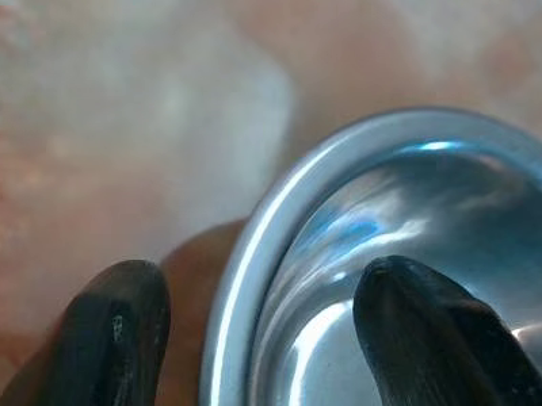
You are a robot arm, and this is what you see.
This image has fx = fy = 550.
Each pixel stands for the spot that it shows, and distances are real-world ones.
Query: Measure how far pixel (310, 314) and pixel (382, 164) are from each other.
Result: around 41 millimetres
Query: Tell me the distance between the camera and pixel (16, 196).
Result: around 113 millimetres
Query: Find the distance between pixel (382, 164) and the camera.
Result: around 124 millimetres
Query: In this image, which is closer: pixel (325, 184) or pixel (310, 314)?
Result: pixel (325, 184)
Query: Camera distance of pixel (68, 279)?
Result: around 112 millimetres
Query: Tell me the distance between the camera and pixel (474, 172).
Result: around 136 millimetres
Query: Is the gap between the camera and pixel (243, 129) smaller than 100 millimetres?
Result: no
